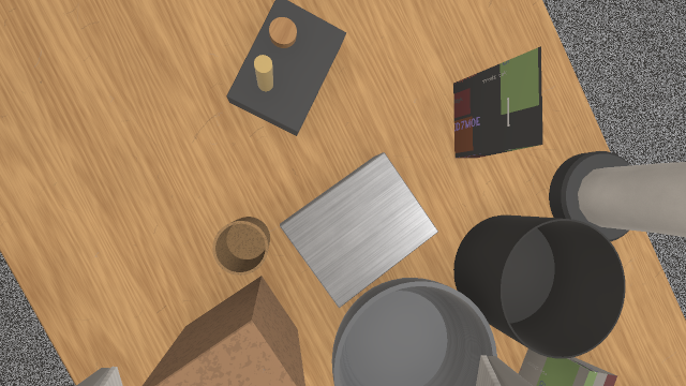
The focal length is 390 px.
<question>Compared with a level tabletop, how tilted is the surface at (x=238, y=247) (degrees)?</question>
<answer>0°.</answer>
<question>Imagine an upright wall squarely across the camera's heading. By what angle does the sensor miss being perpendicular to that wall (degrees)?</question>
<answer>9°.</answer>
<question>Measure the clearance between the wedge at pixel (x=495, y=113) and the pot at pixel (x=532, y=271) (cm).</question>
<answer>5.9cm.</answer>
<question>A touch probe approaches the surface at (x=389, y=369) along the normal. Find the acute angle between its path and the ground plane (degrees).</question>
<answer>90°.</answer>
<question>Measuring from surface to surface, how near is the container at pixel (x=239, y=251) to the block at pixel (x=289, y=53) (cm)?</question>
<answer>8.1cm.</answer>
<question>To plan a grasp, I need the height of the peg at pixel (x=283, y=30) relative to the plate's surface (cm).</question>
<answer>0.9cm.</answer>
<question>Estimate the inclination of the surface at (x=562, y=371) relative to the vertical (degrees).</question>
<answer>0°.</answer>
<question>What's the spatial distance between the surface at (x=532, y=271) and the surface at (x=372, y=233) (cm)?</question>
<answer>17.9cm.</answer>
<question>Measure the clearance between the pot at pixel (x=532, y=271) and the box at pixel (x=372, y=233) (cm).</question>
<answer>4.0cm.</answer>
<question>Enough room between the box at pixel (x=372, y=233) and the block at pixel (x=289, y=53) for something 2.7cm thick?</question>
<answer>Yes.</answer>
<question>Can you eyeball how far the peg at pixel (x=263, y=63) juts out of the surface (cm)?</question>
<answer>4.9cm.</answer>
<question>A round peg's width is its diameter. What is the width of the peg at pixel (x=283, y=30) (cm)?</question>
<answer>2.2cm.</answer>
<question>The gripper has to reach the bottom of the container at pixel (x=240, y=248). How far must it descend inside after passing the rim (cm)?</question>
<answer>5.9cm.</answer>
